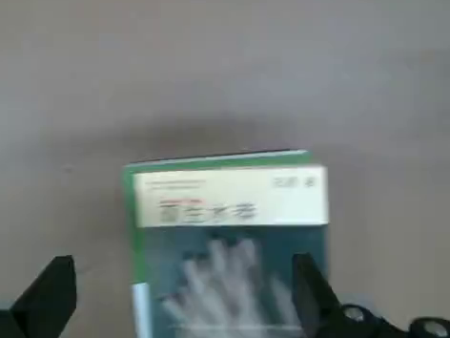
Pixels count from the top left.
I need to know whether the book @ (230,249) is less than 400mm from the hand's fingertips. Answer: yep
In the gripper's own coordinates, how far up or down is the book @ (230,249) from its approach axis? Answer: down by 76mm
